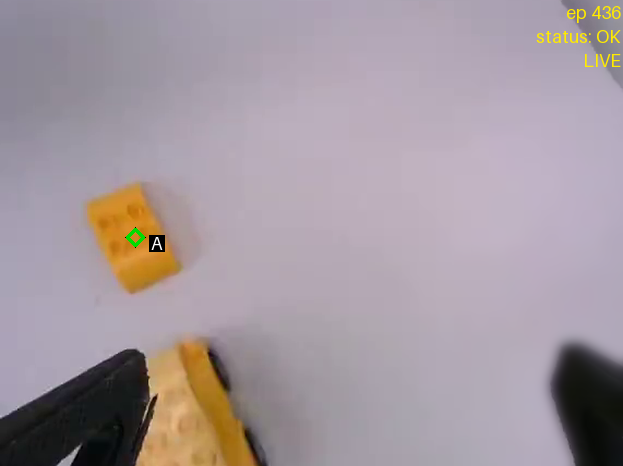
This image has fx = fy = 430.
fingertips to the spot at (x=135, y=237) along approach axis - 5.6 in
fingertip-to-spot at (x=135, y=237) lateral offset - Left 4.9 in
